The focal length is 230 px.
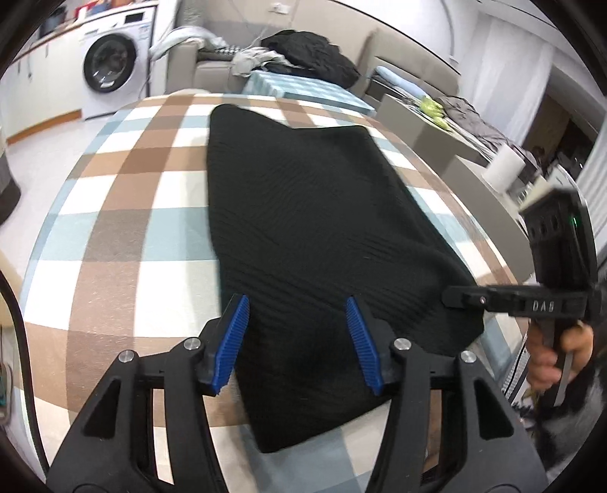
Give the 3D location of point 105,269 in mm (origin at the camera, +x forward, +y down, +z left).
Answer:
(158, 27, 176)

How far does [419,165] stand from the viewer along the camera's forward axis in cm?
51.4

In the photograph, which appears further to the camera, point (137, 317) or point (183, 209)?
point (183, 209)

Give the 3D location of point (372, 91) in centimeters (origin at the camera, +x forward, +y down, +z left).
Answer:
(241.6, -187.3, -93.6)

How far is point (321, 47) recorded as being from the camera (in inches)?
61.97

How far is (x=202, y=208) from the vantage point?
239 mm

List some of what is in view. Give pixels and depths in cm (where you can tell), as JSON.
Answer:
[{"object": "black knit garment", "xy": [304, 212]}, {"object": "paper roll", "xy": [505, 171]}, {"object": "checked table", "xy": [125, 212], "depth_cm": 20.3}, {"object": "washing machine", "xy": [110, 65]}]

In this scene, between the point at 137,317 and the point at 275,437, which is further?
the point at 137,317

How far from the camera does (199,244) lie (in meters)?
0.209

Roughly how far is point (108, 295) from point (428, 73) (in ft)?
13.657

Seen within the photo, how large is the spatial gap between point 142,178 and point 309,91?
1190 millimetres

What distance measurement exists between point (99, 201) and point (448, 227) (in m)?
0.530

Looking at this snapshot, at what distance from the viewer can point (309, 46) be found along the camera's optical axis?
5.098ft

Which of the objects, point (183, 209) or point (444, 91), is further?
point (444, 91)

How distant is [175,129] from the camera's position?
0.338m

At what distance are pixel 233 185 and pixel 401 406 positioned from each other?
0.209 metres

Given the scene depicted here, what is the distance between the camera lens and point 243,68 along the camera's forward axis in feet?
4.255

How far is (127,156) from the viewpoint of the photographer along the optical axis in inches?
10.32
